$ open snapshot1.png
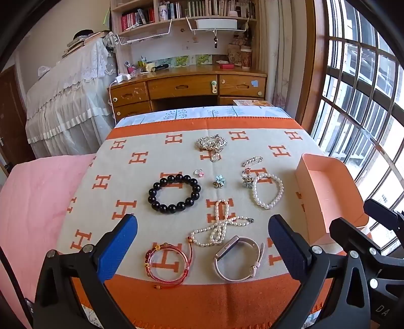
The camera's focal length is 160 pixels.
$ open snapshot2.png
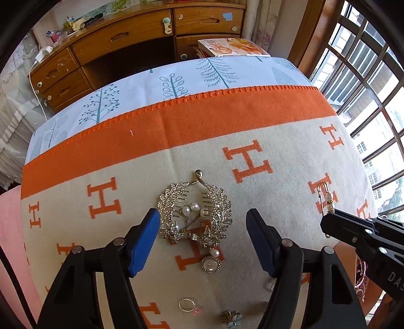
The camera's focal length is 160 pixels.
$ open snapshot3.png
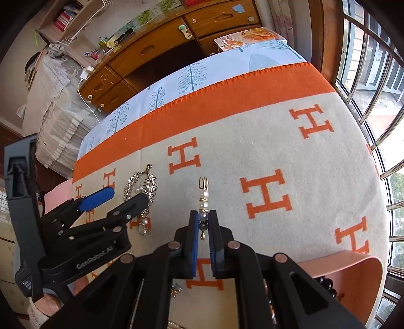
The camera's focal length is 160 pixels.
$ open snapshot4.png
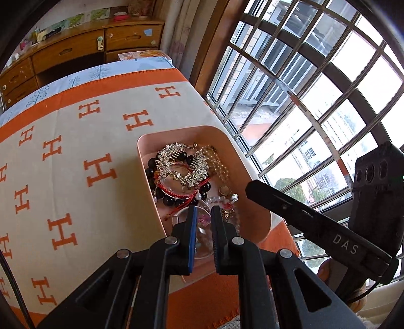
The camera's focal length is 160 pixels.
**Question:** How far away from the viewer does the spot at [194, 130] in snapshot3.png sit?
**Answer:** 20.9 centimetres

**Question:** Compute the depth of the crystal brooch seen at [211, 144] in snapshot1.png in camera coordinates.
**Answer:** 37.4 centimetres

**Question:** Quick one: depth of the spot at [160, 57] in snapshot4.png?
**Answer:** 39.9 centimetres

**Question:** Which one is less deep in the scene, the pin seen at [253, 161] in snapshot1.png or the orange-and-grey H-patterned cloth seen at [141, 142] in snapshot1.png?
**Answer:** the pin

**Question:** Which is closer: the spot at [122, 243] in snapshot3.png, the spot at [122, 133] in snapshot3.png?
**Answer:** the spot at [122, 243] in snapshot3.png

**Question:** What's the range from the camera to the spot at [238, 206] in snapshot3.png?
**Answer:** 15.6 centimetres

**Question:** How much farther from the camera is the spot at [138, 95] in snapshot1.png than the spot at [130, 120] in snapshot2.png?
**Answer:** 78.4 centimetres

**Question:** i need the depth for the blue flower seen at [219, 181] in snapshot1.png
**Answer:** 27.5 centimetres

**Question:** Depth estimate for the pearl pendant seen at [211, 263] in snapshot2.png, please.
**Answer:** 13.1 centimetres

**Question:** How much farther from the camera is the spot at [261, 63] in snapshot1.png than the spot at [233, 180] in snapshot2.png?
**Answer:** 72.2 centimetres

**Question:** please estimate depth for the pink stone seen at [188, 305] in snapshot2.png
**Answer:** 11.4 centimetres

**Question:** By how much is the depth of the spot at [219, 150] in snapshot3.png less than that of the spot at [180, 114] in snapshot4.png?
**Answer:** 9.8 centimetres

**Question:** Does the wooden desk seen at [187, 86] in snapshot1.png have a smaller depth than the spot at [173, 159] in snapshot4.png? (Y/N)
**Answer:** N

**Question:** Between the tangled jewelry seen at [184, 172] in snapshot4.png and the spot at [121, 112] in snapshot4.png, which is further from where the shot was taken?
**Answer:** the spot at [121, 112] in snapshot4.png

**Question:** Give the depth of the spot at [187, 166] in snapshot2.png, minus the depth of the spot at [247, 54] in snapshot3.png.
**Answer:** -5.6 centimetres

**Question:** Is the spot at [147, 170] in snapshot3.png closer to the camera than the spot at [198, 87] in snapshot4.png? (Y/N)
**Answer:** Y

